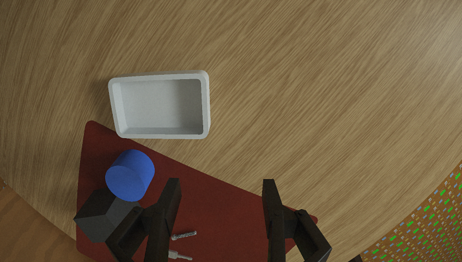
<question>What's the z-distance of the cylinder from the camera?
A: 0.520 m
B: 0.238 m</question>
<answer>B: 0.238 m</answer>
<question>Are the gripper fingertips closer than 0.28 m to the bolt?
A: Yes
B: No</question>
<answer>A: Yes</answer>
<question>Report fingertip-to-tray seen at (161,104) range.
A: 0.204 m
B: 0.118 m</question>
<answer>B: 0.118 m</answer>
<question>Should the hand be moved left or right to match up with the cylinder?
A: left
B: right</question>
<answer>A: left</answer>
<question>How far must I push the gripper forward so the fingertips line up with pixel (415,63)?
A: 0.090 m
B: 0.042 m
C: 0.191 m
D: 0.020 m</question>
<answer>A: 0.090 m</answer>
<question>After going 0.018 m forward, am I still short of the block?
A: No
B: Yes</question>
<answer>B: Yes</answer>
